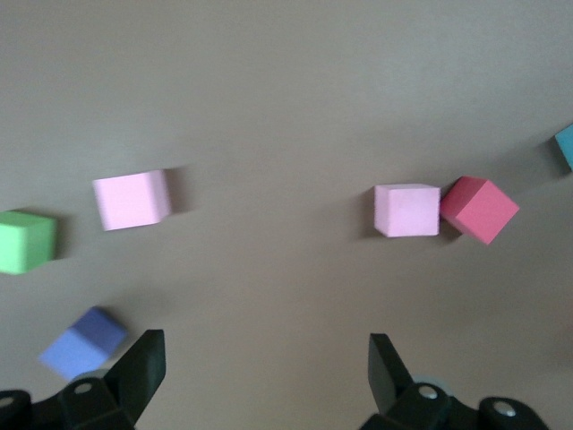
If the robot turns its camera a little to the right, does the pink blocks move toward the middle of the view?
No.

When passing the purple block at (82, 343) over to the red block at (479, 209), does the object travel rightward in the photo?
Yes.

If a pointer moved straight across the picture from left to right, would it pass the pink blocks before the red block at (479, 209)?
Yes.

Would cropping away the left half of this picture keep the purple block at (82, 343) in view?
No.

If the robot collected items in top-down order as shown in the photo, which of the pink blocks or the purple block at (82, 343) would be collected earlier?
The pink blocks.

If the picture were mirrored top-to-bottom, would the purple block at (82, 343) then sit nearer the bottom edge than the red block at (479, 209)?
No.

